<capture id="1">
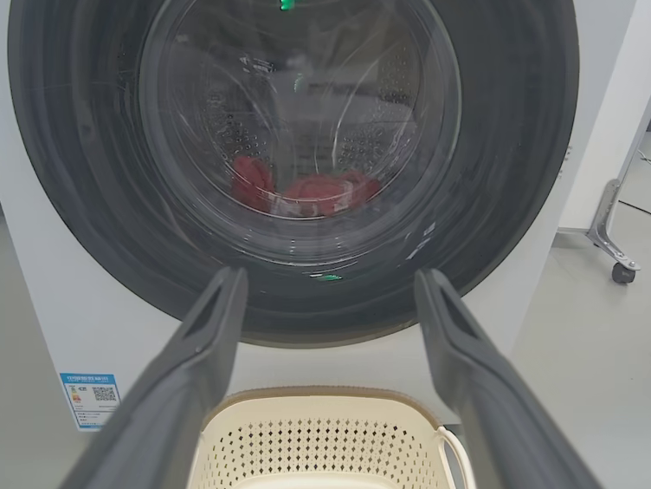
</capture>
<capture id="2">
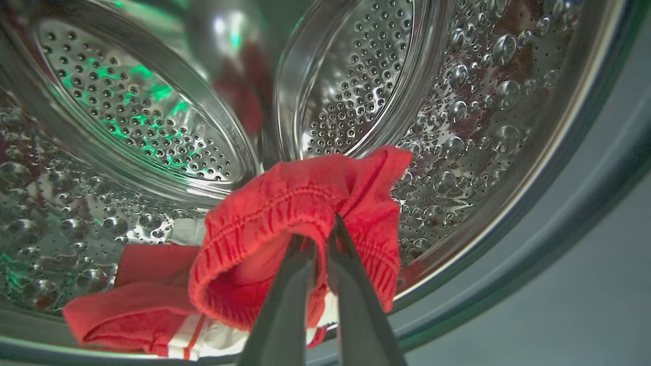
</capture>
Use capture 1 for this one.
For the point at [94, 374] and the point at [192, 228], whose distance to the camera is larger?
The point at [94, 374]
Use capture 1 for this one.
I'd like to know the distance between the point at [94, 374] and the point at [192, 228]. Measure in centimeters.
23.2 centimetres
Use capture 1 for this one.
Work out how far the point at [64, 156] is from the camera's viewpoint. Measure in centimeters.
32.7 centimetres
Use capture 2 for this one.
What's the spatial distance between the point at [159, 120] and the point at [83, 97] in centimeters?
8.0 centimetres
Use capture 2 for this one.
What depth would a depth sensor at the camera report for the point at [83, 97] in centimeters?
27.0 centimetres
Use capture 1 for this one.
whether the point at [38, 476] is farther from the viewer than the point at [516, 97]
Yes
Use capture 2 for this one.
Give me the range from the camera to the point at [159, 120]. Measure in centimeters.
30.5 centimetres
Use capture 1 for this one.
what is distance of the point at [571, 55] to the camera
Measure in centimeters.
30.8 centimetres
